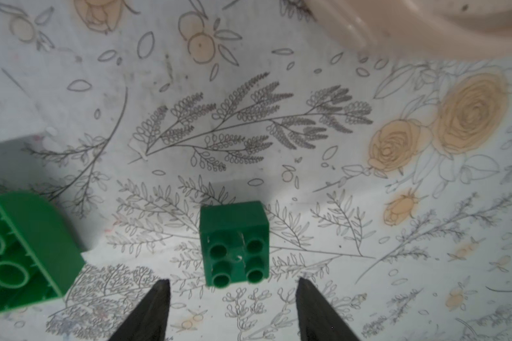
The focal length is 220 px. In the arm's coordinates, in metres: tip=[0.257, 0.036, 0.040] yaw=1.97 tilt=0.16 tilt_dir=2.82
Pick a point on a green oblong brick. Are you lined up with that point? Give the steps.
Green oblong brick: pixel (2, 252)
Where the gripper would land: (232, 276)
Error right in the picture ≈ -0.091 m
Error up in the picture ≈ 0.022 m
Picture right, in the arm's axes = (cos(yaw), sin(yaw)) = (cos(1.97), sin(1.97)) = (-0.389, 0.921)
Picture up, in the arm's axes = (-sin(yaw), cos(yaw)) = (-0.921, -0.389)
Move = error right × picture right + error up × picture up = -0.091 × (-0.389, 0.921) + 0.022 × (-0.921, -0.389) = (0.015, -0.092) m
Goal = tip + move = (0.257, 0.036) + (0.015, -0.092) = (0.272, -0.056) m
Length of the move = √(0.015² + (-0.092)²) = 0.093 m
Lined up (within 0.02 m)? 0.093 ≥ 0.02, so no
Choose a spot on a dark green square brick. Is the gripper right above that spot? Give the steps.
Dark green square brick: pixel (234, 244)
Where the gripper would land: (232, 276)
Error right in the picture ≈ 0.002 m
Error up in the picture ≈ 0.018 m
Picture right, in the arm's axes = (cos(yaw), sin(yaw)) = (cos(1.97), sin(1.97)) = (-0.389, 0.921)
Picture up, in the arm's axes = (-sin(yaw), cos(yaw)) = (-0.921, -0.389)
Move = error right × picture right + error up × picture up = 0.002 × (-0.389, 0.921) + 0.018 × (-0.921, -0.389) = (-0.017, -0.005) m
Goal = tip + move = (0.257, 0.036) + (-0.017, -0.005) = (0.240, 0.031) m
Length of the move = √((-0.017)² + (-0.005)²) = 0.018 m
Lined up (within 0.02 m)? 0.018 < 0.02, so yes
